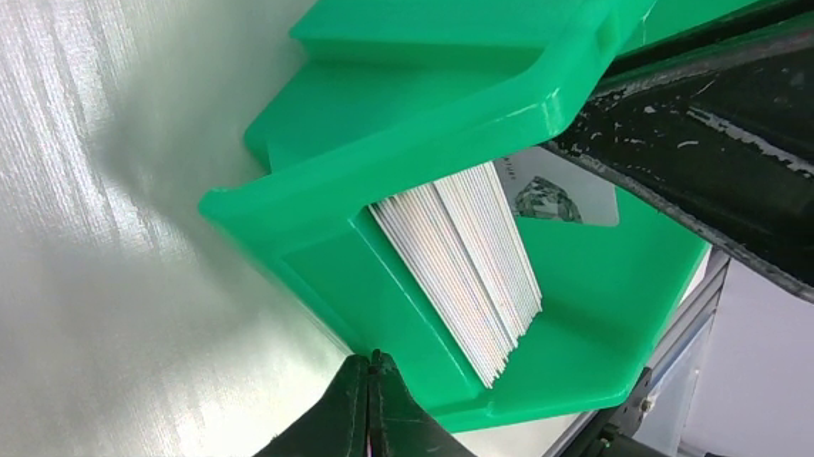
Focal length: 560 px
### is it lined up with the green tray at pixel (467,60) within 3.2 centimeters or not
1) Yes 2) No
2

